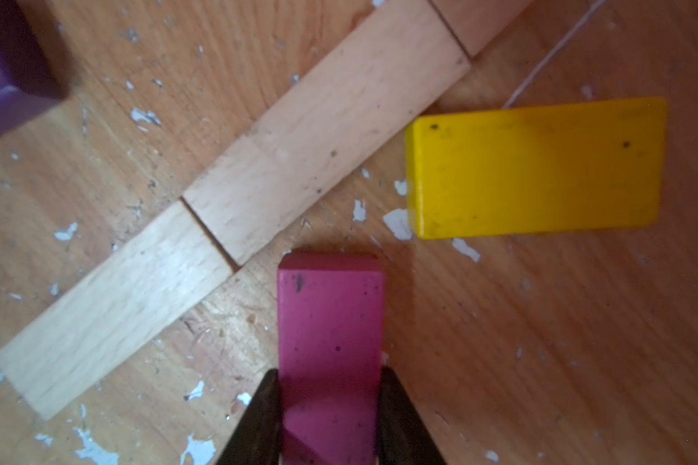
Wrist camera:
- How far ahead of your fingertips is the yellow block at pixel (534, 164), counting only the way the gripper faces? Round it.
- 1 cm
- Give the horizontal offset in the image from the fingertips to the yellow block at pixel (534, 164).
1. right: 5 cm 2. left: 5 cm
- 1
- In the wrist cam view, is the yellow block at pixel (534, 164) up or down from where the gripper points, and by how much?
1. up: 6 cm 2. down: 6 cm
- 1
- Tell me the distance from the camera to the magenta block at pixel (330, 324).
1. 8 cm 2. 5 cm
- 1
- the move, not forward, that aims the claw at the magenta block at pixel (330, 324)?
1. left: 0 cm and down: 3 cm 2. left: 0 cm and up: 3 cm
- 2
